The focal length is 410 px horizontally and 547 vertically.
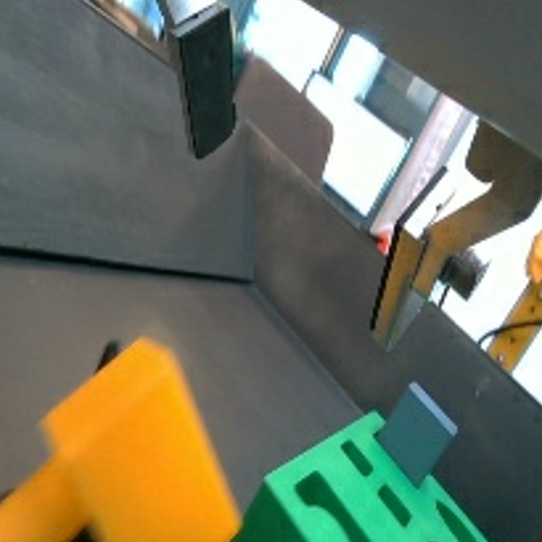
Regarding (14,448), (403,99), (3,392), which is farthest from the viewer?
(403,99)

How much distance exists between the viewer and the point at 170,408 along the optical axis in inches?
5.38

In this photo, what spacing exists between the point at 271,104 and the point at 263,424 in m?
1.450

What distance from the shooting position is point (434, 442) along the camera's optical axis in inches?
14.18

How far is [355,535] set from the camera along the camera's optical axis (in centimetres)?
27.0

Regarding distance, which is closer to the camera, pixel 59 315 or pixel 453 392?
pixel 59 315

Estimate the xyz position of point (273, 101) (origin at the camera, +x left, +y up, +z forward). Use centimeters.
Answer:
(-1.1, 51.5, 170.1)

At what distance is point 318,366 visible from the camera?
0.580 meters

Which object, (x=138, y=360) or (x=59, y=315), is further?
(x=59, y=315)

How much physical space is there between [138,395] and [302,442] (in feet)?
1.004

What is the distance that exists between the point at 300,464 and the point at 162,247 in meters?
0.278

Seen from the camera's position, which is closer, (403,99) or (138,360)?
(138,360)

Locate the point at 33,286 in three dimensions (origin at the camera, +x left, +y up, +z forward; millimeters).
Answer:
(187, -9, 322)

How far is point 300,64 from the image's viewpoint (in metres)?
3.560

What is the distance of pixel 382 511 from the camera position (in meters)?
0.300

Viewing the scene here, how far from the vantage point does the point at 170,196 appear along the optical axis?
506 mm

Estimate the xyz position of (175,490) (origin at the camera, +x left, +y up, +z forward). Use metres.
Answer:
(0.032, -0.056, 0.138)

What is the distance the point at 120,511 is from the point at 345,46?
365.2 centimetres

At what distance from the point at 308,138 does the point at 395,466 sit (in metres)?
1.402

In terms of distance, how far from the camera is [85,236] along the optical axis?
15.37 inches

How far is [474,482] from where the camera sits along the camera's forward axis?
1.629 feet

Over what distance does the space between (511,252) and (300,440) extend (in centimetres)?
169.3

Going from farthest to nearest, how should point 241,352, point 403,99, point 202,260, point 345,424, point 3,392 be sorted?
point 403,99 → point 202,260 → point 345,424 → point 241,352 → point 3,392
